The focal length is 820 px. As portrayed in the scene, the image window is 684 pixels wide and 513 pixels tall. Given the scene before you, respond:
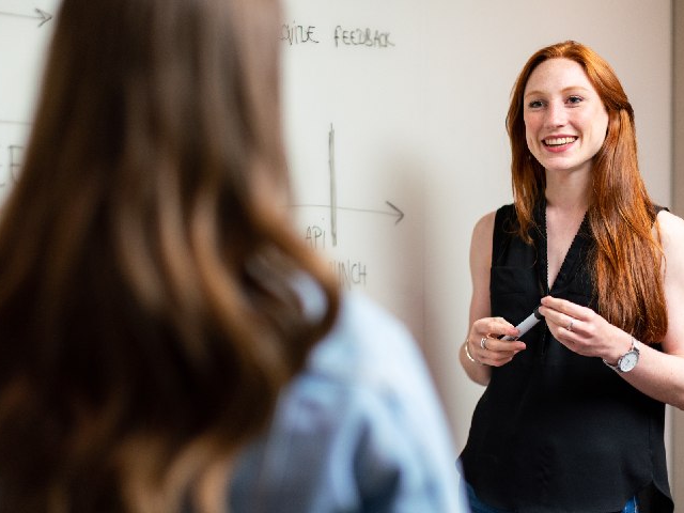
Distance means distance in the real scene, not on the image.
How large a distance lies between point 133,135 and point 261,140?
0.09 m

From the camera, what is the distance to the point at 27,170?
0.59 m

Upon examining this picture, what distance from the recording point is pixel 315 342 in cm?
56

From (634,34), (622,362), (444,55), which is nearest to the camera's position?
(622,362)

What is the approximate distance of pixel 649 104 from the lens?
257 centimetres

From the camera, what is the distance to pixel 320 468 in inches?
22.4

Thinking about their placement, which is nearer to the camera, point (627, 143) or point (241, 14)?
point (241, 14)

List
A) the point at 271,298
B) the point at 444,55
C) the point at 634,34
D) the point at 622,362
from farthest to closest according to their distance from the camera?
1. the point at 634,34
2. the point at 444,55
3. the point at 622,362
4. the point at 271,298

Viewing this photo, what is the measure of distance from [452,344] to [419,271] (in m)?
0.23

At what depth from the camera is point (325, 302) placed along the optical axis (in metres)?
0.57

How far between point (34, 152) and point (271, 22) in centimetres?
19

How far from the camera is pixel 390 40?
1853mm

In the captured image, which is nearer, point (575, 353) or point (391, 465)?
point (391, 465)

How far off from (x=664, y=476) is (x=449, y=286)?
65 cm

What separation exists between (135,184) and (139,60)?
0.29ft

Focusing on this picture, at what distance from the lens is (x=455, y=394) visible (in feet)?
6.85

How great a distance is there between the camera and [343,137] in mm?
1744

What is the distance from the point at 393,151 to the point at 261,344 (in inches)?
53.6

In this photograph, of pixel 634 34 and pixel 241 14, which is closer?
pixel 241 14

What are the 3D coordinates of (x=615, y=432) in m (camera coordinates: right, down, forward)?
(0.55, 0.35, 1.65)

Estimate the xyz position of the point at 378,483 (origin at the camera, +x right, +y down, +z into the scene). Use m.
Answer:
(0.03, 0.16, 0.59)

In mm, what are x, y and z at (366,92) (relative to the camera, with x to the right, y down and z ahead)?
(53, -359, 1795)

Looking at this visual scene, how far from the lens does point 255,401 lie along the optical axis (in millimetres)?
555
